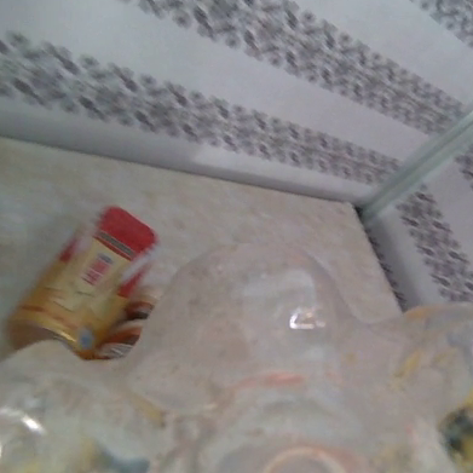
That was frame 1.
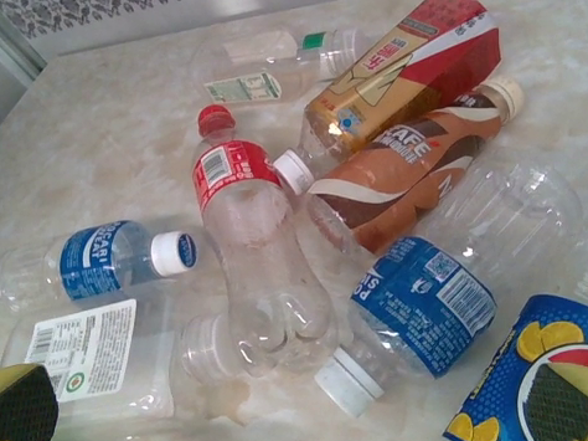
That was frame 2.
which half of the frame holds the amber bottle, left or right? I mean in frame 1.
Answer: left
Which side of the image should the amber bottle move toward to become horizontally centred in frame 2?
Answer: left
